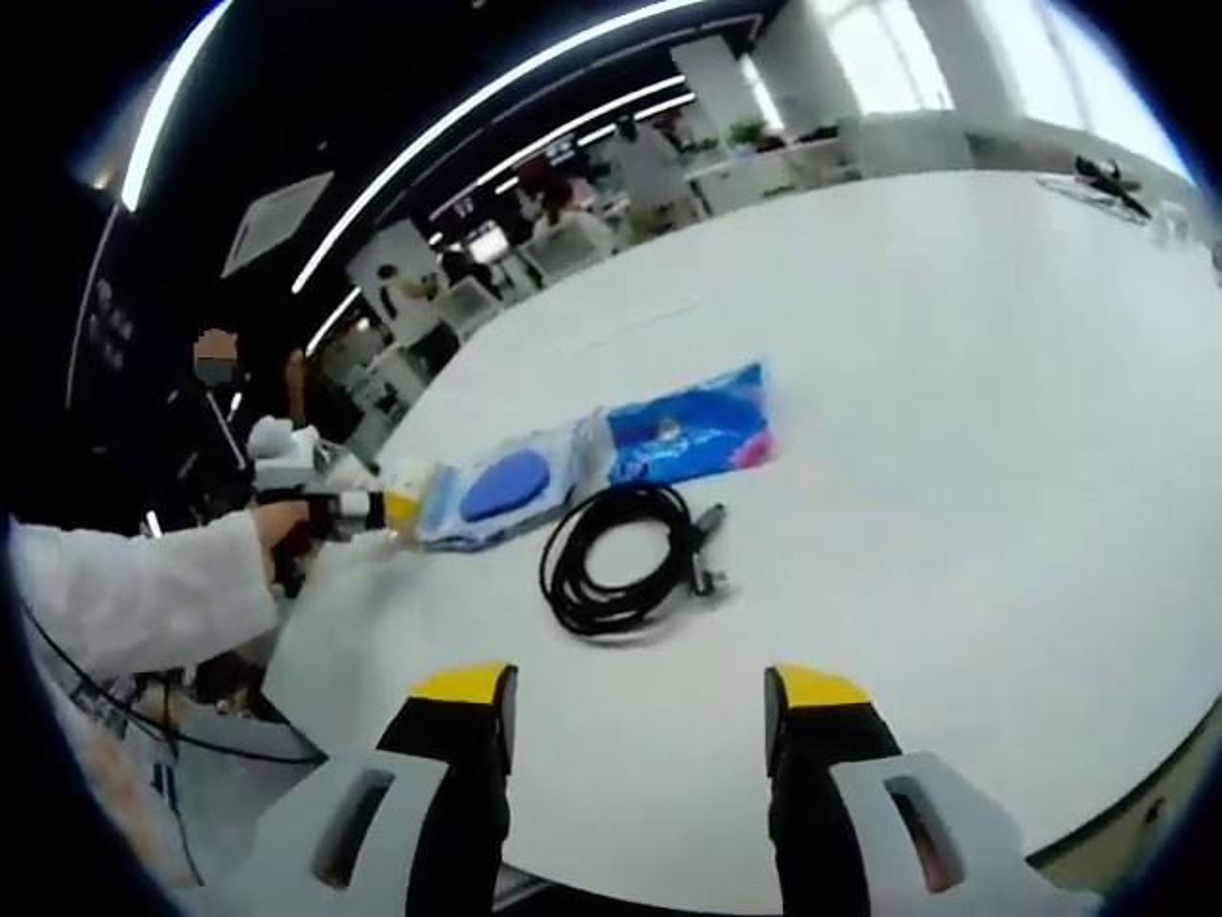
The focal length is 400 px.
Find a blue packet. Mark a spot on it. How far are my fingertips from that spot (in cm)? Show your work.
Where the fingertips would meet: pixel (665, 642), depth ≈ 12.8 cm
Blue packet: pixel (697, 430), depth ≈ 29.7 cm
Ahead = object depth − fingertip depth = 29.7 − 12.8 = 16.9 cm
Right of the fingertips ≈ 3.8 cm
Down from the fingertips ≈ -9.0 cm
Total distance = √(ahead² + right² + down²) = √(16.9² + 3.8² + (-9.0)²) = 19.5 cm
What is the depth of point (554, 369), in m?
0.55
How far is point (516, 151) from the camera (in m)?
3.68
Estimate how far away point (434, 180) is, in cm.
365.9
